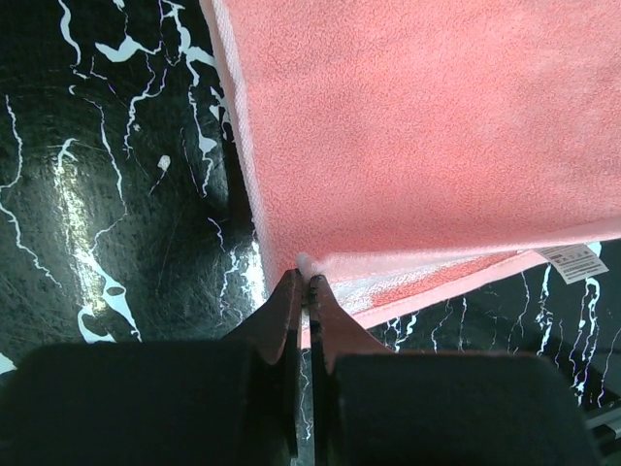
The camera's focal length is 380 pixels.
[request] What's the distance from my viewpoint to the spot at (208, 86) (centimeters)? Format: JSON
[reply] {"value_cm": 17.0}
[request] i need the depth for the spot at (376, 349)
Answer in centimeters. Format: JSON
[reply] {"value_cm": 8.0}
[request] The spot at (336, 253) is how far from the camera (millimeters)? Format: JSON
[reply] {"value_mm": 190}
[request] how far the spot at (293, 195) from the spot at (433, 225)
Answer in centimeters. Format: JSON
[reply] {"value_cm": 7.9}
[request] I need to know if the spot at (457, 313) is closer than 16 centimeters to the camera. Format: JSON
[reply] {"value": false}
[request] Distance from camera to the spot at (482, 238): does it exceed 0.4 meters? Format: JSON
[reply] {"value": false}
